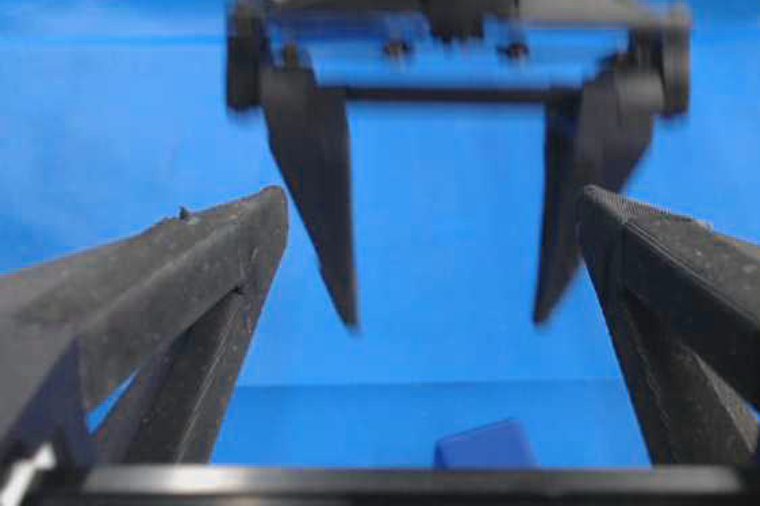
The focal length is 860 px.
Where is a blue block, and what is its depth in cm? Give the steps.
Location: (501, 444)
Opposite edges: (435, 445), (529, 443)
Apparent size = √((529 − 435)² + (445 − 443)²) = 94 px
Real size ≈ 3.9 cm
Distance from the camera = focal length × real size ÷ apparent size = 860 × 3.9 ÷ 94 = 35.7 cm
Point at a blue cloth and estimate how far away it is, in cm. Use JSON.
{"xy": [118, 133], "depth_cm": 52.5}
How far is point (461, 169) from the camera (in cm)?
51.4
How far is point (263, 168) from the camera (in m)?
0.51
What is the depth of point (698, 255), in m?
0.12
